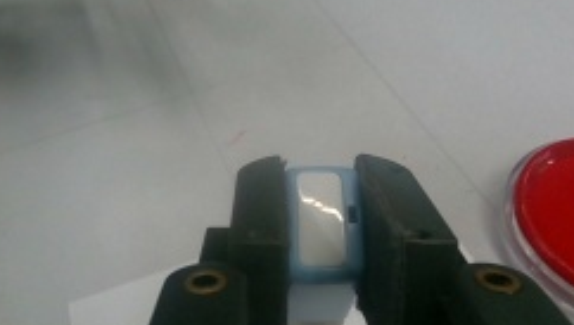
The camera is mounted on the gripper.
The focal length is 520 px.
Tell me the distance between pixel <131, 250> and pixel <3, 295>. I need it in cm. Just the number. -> 5.1
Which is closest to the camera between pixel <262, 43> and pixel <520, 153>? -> pixel <520, 153>
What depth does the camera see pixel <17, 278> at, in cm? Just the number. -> 19.9
